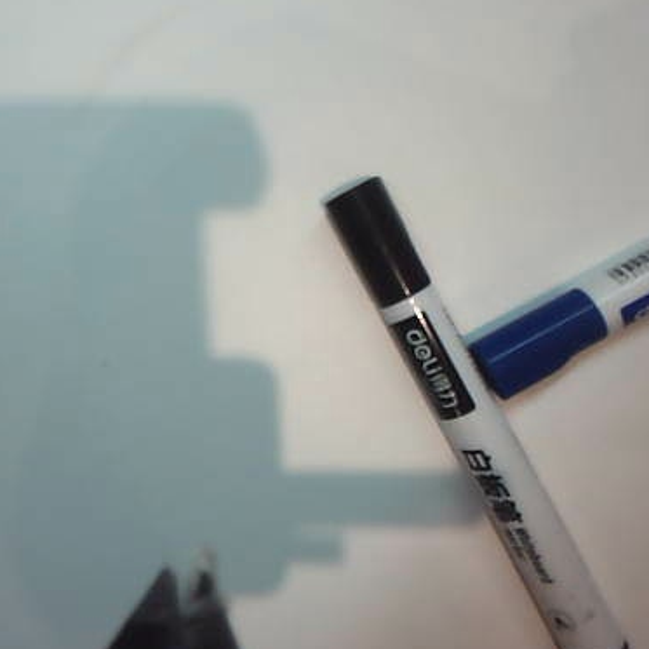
How far are the fingers' ends from the blue marker @ 533,340?
[A] 0.251 m
[B] 0.129 m
[B]

how far in front of the tool tip is the black-capped marker @ 521,510, along the approach
[A] 0.220 m
[B] 0.133 m
[C] 0.081 m
[C]

Which way is the black-capped marker @ 521,510 from the fingertips, left or right, and how far?
[A] right 0.073 m
[B] left 0.073 m
[A]

